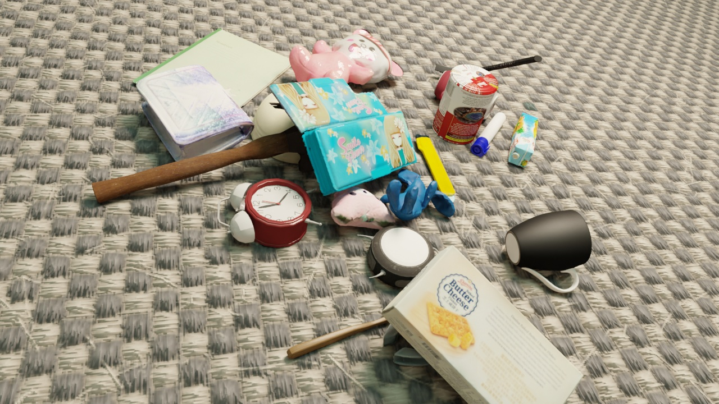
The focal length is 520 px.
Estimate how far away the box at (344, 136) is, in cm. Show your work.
Opposite edges: (319, 78), (370, 181)
Physical span parallel to the image plane: about 17.6 cm
Apparent span = sqrt((370 - 319)^2 + (181 - 78)^2) = 115 px
Distance from the camera = focal length * physical span / apparent span = 520 * 17.6 / 115 = 79.6 cm
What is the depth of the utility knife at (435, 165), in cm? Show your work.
Opposite edges: (421, 136), (453, 201)
Physical span parallel to the image plane: about 12.5 cm
Apparent span = sqrt((453 - 421)^2 + (201 - 136)^2) = 72 px
Distance from the camera = focal length * physical span / apparent span = 520 * 12.5 / 72 = 90.3 cm
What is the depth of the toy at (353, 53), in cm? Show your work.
Opposite edges: (295, 77), (389, 53)
Physical span parallel to the image plane: about 18.6 cm
Apparent span = sqrt((389 - 295)^2 + (77 - 53)^2) = 97 px
Distance from the camera = focal length * physical span / apparent span = 520 * 18.6 / 97 = 99.7 cm
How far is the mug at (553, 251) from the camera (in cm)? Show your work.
Opposite edges: (505, 250), (591, 250)
Physical span parallel to the image plane: about 12.7 cm
Apparent span = 591 - 505 = 86 px
Distance from the camera = focal length * physical span / apparent span = 520 * 12.7 / 86 = 76.8 cm
